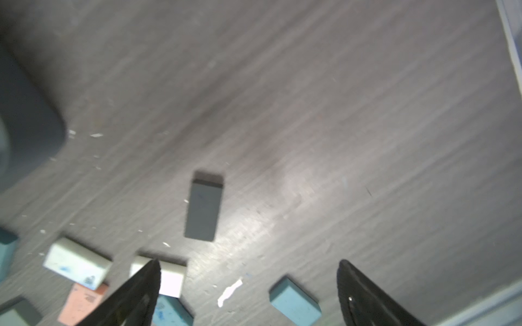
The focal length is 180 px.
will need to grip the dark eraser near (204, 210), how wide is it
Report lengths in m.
about 0.025 m

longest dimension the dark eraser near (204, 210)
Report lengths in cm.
about 4.7 cm

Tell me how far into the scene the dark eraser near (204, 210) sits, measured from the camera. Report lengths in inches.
about 5.8 in

